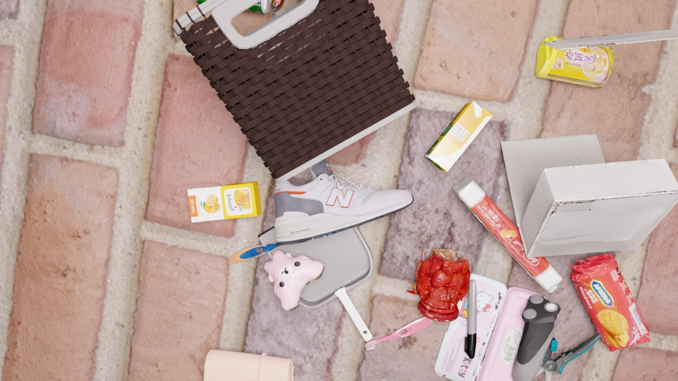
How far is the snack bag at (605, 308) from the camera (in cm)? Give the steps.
Edges: (587, 257), (631, 345)
Actual span ≈ 16.8 cm
Span in pixels = √((631 − 587)² + (345 − 257)²) = 98 px
Focal length ≈ 490 px
Distance from the camera = focal length × actual span / span in pixels = 490 × 16.8 / 98 = 84.0 cm
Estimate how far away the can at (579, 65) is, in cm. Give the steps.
Edges: (536, 54), (611, 68)
Actual span ≈ 12.4 cm
Span in pixels = √((611 − 536)² + (68 − 54)²) = 76 px
Distance from the camera = focal length × actual span / span in pixels = 490 × 12.4 / 76 = 79.9 cm
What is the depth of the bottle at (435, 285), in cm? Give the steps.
Edges: (453, 250), (427, 317)
Actual span ≈ 12.4 cm
Span in pixels = √((453 − 427)² + (317 − 250)²) = 72 px
Distance from the camera = focal length × actual span / span in pixels = 490 × 12.4 / 72 = 84.4 cm
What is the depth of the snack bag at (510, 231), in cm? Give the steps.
Edges: (458, 181), (557, 288)
Actual span ≈ 24.4 cm
Span in pixels = √((557 − 458)² + (288 − 181)²) = 146 px
Distance from the camera = focal length × actual span / span in pixels = 490 × 24.4 / 146 = 81.9 cm
